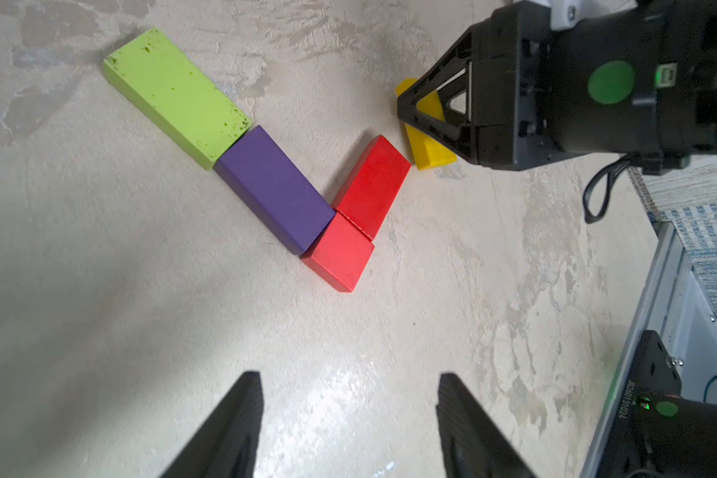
fingertips to the purple block at pixel <274, 189> under 300 mm?
yes
fingertips to the lime green block at pixel <174, 94> under 240 mm?
yes
fingertips to the small red square block at pixel <339, 254> under 170 mm?
yes
fingertips to the longer red block at pixel <373, 186> under 300 mm?
yes
